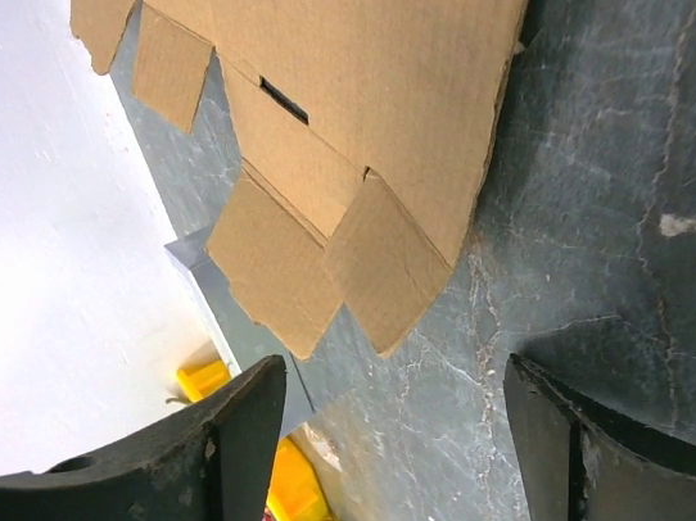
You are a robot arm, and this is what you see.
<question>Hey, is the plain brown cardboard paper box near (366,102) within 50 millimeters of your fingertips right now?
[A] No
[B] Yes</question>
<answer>A</answer>
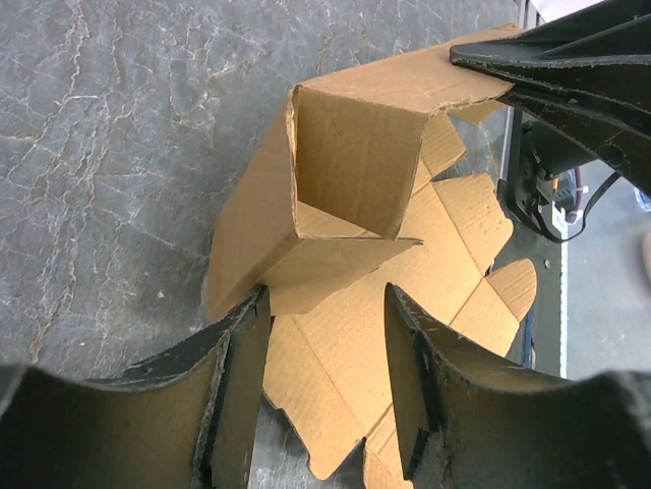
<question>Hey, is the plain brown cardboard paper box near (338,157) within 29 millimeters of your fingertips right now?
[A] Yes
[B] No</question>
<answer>B</answer>
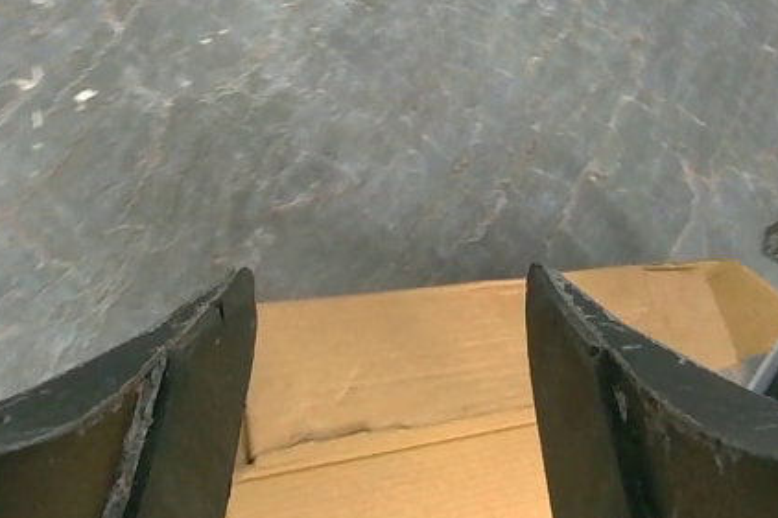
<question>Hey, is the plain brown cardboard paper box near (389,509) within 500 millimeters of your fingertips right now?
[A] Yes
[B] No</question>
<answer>A</answer>
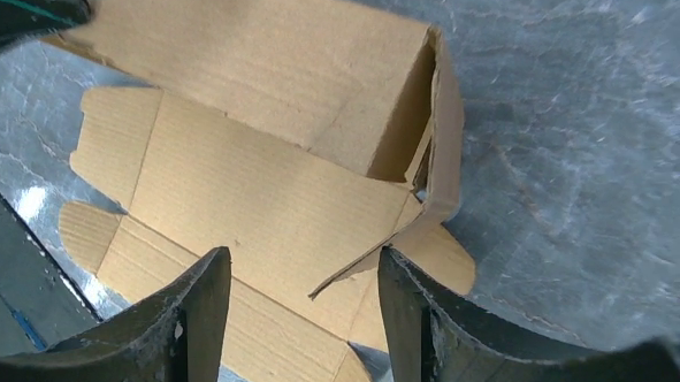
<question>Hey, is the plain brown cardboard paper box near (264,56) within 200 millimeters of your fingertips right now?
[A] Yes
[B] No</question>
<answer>A</answer>
